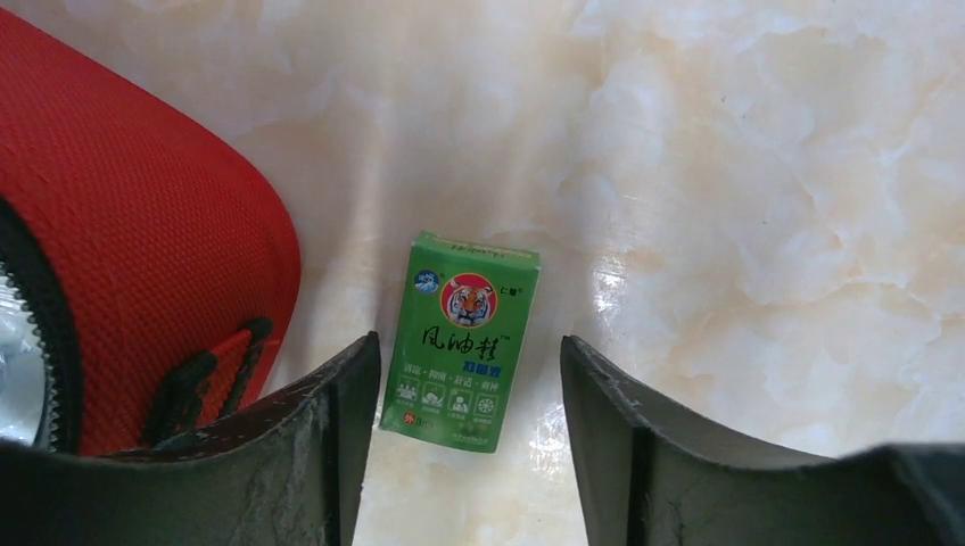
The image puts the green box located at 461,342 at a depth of 13 cm.
